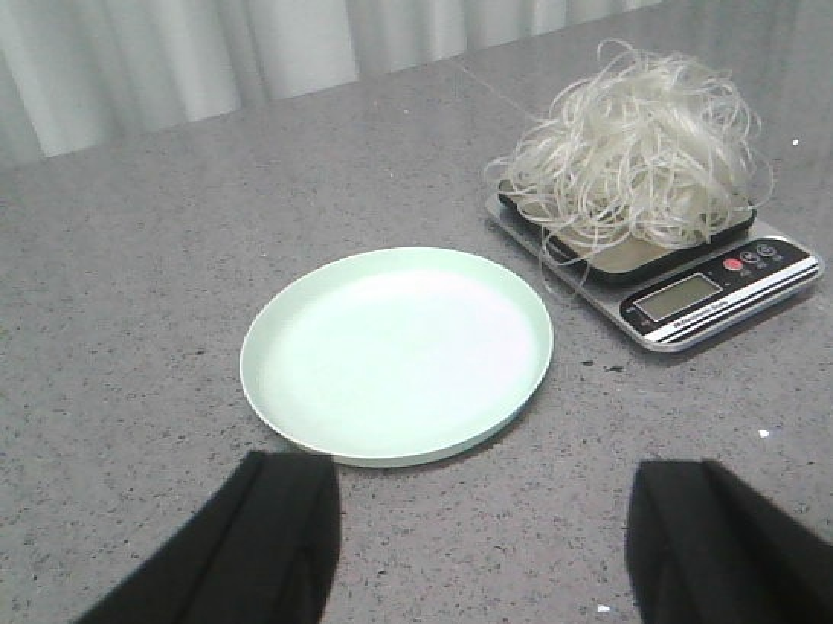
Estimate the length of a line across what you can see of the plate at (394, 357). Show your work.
Physical span ≈ 17.8 cm
Edge pixels: (240, 357), (549, 357)
Span in the image = 549 - 240 = 309 px
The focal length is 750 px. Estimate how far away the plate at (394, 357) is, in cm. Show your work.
Depth = focal length × physical span / span in the image = 750 × 17.8 / 309 = 43.2 cm
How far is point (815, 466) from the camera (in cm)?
38.6
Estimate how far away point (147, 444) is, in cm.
41.5
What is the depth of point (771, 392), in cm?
42.5
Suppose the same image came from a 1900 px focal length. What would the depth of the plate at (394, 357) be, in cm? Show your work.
Depth = focal length × physical span / span in the image = 1900 × 17.8 / 309 = 109.4 cm
